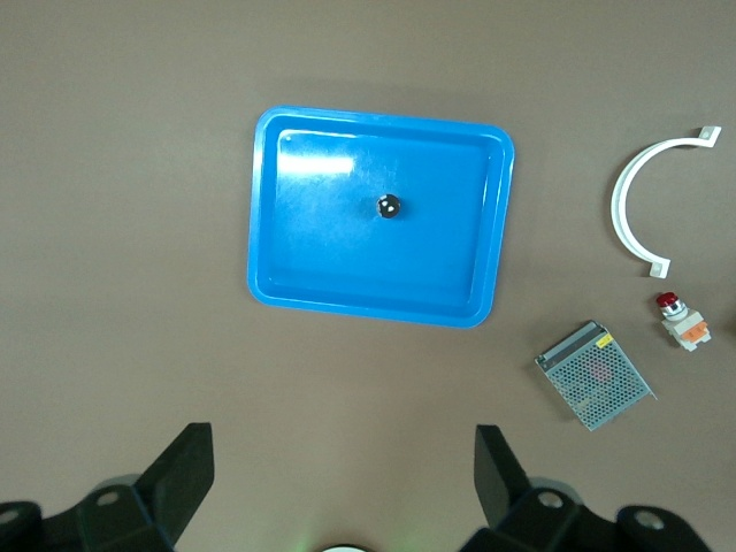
Q1. So how far away from us is pixel (24, 232) in this picture? Use a full sentence.
A1. In this image, the depth of pixel (24, 232) is roughly 0.643 meters.

Q2. How far does pixel (612, 520) lie from the point of view of this shot? Use a full sentence.
A2. In camera coordinates, pixel (612, 520) has a depth of 0.630 meters.

Q3. Pixel (335, 399) to pixel (55, 99), how far? Use a full sentence.
A3. As the crow flies, pixel (335, 399) to pixel (55, 99) is 0.574 meters.

